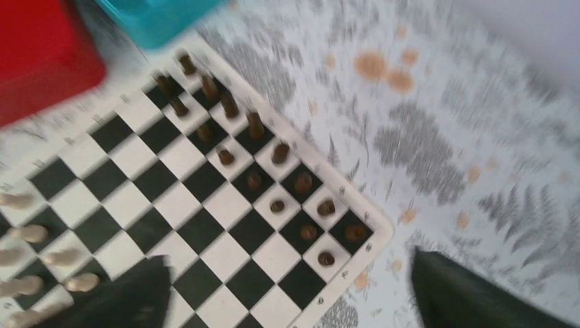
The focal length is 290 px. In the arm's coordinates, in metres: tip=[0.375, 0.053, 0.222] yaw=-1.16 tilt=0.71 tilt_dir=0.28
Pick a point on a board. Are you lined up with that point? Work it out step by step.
Board: pixel (139, 197)
Spot straight below the gripper: (277, 253)
Gap right in the picture: about -0.145 m
Gap up in the picture: about 0.057 m
Picture right, in the arm's axes = (cos(yaw), sin(yaw)) = (cos(-1.16), sin(-1.16)) = (0.399, -0.917)
Picture up, in the arm's axes = (-sin(yaw), cos(yaw)) = (0.917, 0.399)
Move = gap right * picture right + gap up * picture up = -0.145 * (0.399, -0.917) + 0.057 * (0.917, 0.399) = (-0.006, 0.156) m
Target = tip + move = (0.375, 0.053) + (-0.006, 0.156) = (0.369, 0.209) m
Distance to move = sqrt((-0.006)^2 + 0.156^2) = 0.156 m
Lined up (within 0.02 m)? 0.156 >= 0.02, so no
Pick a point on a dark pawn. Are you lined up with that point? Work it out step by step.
Dark pawn: pixel (228, 102)
Spot straight below the gripper: (277, 253)
Gap right in the picture: about -0.053 m
Gap up in the picture: about 0.152 m
Picture right, in the arm's axes = (cos(yaw), sin(yaw)) = (cos(-1.16), sin(-1.16)) = (0.399, -0.917)
Picture up, in the arm's axes = (-sin(yaw), cos(yaw)) = (0.917, 0.399)
Move = gap right * picture right + gap up * picture up = -0.053 * (0.399, -0.917) + 0.152 * (0.917, 0.399) = (0.118, 0.109) m
Target = tip + move = (0.375, 0.053) + (0.118, 0.109) = (0.493, 0.162) m
Distance to move = sqrt(0.118^2 + 0.109^2) = 0.161 m
Lined up (within 0.02 m)? 0.161 >= 0.02, so no
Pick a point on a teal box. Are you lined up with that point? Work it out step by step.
Teal box: pixel (152, 20)
Spot straight below the gripper: (277, 253)
Gap right in the picture: about -0.138 m
Gap up in the picture: about 0.241 m
Picture right, in the arm's axes = (cos(yaw), sin(yaw)) = (cos(-1.16), sin(-1.16)) = (0.399, -0.917)
Picture up, in the arm's axes = (-sin(yaw), cos(yaw)) = (0.917, 0.399)
Move = gap right * picture right + gap up * picture up = -0.138 * (0.399, -0.917) + 0.241 * (0.917, 0.399) = (0.166, 0.223) m
Target = tip + move = (0.375, 0.053) + (0.166, 0.223) = (0.541, 0.276) m
Distance to move = sqrt(0.166^2 + 0.223^2) = 0.278 m
Lined up (within 0.02 m)? 0.278 >= 0.02, so no
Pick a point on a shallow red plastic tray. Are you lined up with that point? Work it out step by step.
Shallow red plastic tray: pixel (51, 63)
Spot straight below the gripper: (277, 253)
Gap right in the picture: about -0.221 m
Gap up in the picture: about 0.177 m
Picture right, in the arm's axes = (cos(yaw), sin(yaw)) = (cos(-1.16), sin(-1.16)) = (0.399, -0.917)
Picture up, in the arm's axes = (-sin(yaw), cos(yaw)) = (0.917, 0.399)
Move = gap right * picture right + gap up * picture up = -0.221 * (0.399, -0.917) + 0.177 * (0.917, 0.399) = (0.074, 0.273) m
Target = tip + move = (0.375, 0.053) + (0.074, 0.273) = (0.449, 0.326) m
Distance to move = sqrt(0.074^2 + 0.273^2) = 0.283 m
Lined up (within 0.02 m)? 0.283 >= 0.02, so no
